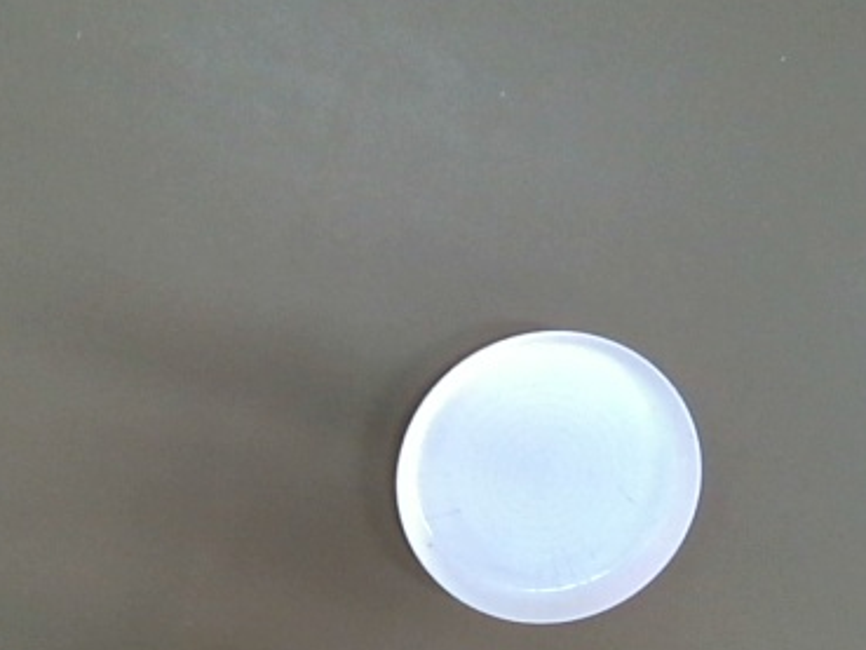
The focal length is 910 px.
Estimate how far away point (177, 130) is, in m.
0.521
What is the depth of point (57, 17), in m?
0.507
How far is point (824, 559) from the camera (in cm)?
58.3
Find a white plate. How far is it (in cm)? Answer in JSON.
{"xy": [547, 484], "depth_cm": 56.4}
